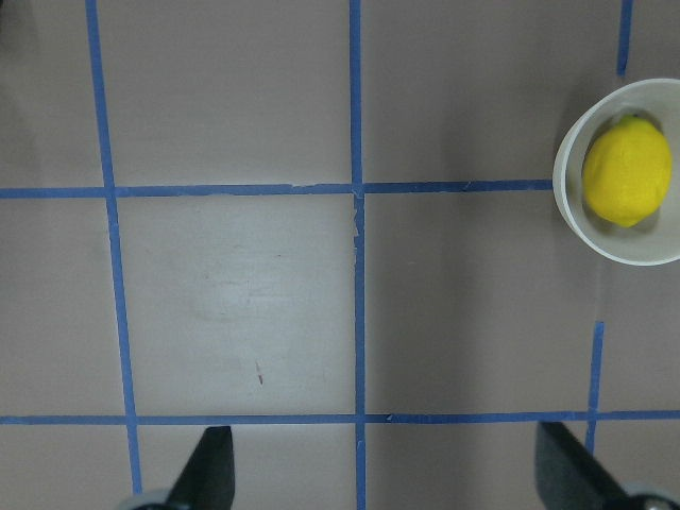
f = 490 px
the bowl distance to camera (centimeters): 43.6
lens-to-point 474,160 distance (centimeters): 46.8
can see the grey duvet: false
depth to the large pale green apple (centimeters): no large pale green apple in view
